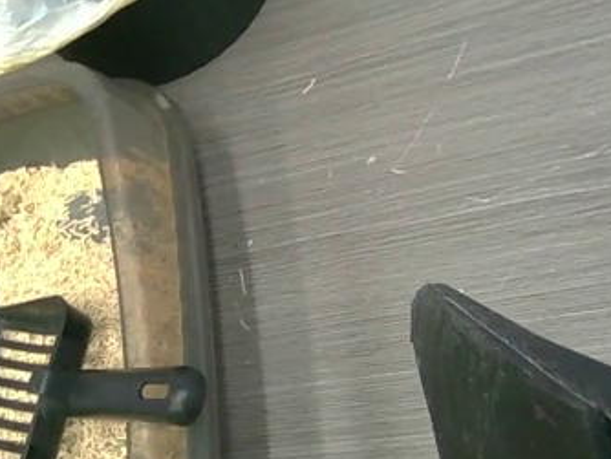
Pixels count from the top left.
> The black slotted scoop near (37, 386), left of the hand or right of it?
left
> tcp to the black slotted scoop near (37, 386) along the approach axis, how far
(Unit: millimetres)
82 millimetres
